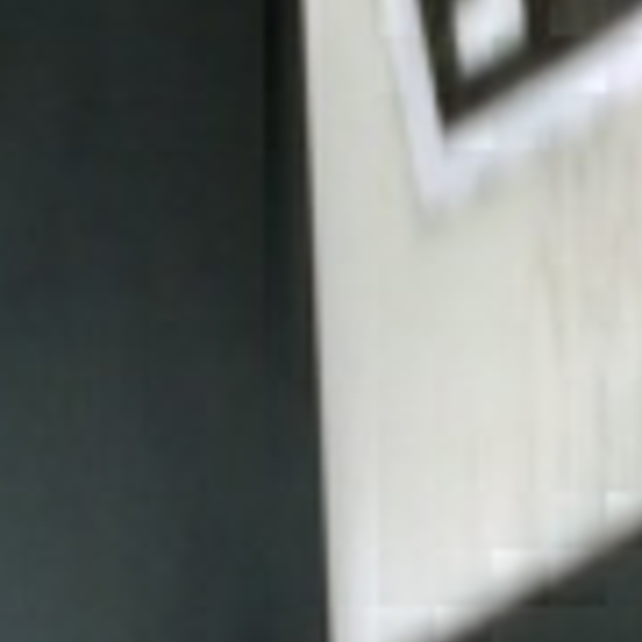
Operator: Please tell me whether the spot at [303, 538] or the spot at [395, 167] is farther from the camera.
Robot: the spot at [303, 538]
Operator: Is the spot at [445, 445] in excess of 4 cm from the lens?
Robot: yep
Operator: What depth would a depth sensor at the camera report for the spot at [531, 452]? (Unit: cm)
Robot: ~8.8 cm
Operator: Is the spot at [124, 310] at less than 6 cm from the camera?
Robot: nope
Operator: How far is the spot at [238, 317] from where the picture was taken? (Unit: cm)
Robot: ~12.4 cm
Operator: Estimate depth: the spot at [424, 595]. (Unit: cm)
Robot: ~9.0 cm
